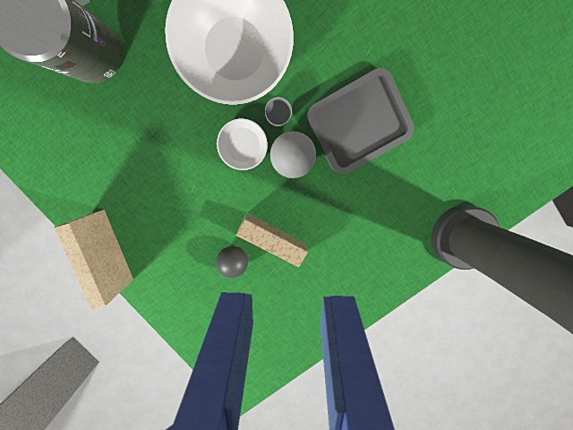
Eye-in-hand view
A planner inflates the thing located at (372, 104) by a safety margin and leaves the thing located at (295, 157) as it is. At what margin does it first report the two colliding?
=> ~11 millimetres
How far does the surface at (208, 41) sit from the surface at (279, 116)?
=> ~123 millimetres
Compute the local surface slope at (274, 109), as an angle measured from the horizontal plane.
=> ~0 degrees
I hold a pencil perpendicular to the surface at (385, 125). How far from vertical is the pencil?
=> ~0 degrees
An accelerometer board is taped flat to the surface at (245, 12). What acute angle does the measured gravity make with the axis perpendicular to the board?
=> ~36 degrees
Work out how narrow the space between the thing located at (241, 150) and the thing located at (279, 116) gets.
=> ~12 millimetres
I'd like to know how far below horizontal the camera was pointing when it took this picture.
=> ~78 degrees
